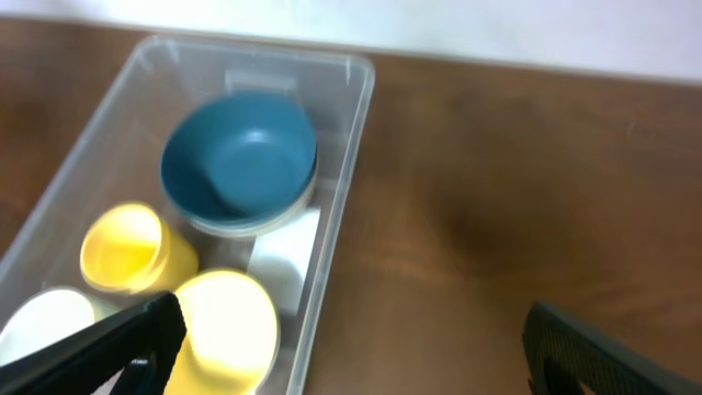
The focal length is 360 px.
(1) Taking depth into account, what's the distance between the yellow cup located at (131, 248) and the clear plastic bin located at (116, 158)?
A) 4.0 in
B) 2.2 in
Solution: A) 4.0 in
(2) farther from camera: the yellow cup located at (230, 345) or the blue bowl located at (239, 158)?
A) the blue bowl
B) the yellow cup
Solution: A) the blue bowl
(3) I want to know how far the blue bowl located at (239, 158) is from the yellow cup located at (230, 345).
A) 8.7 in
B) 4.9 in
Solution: A) 8.7 in
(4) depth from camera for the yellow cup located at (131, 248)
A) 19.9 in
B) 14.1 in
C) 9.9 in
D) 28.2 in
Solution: B) 14.1 in
